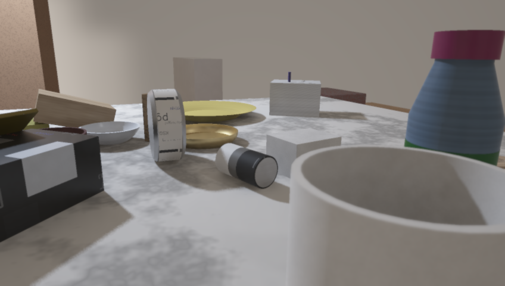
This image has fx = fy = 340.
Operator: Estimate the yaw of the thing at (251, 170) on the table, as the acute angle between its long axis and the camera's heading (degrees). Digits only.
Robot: 42
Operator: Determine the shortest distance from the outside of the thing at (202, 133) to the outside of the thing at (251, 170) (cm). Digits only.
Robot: 8.4
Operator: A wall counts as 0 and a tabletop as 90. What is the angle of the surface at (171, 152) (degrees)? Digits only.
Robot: 37
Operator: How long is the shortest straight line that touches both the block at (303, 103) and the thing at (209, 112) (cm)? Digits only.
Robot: 3.0
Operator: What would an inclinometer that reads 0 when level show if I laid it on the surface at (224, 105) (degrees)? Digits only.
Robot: 20
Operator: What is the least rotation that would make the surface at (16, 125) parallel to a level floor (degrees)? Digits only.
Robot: 39
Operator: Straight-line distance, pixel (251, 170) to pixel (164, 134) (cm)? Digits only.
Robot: 11.0
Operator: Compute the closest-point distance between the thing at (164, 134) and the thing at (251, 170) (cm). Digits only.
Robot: 4.5
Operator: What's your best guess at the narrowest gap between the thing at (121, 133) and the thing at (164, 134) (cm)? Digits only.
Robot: 4.7
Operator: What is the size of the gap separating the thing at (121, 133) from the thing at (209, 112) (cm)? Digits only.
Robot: 10.2
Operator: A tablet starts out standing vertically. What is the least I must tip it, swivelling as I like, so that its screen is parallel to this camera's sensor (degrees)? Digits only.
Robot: 15
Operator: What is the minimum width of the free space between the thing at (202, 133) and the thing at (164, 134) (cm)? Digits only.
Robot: 0.9
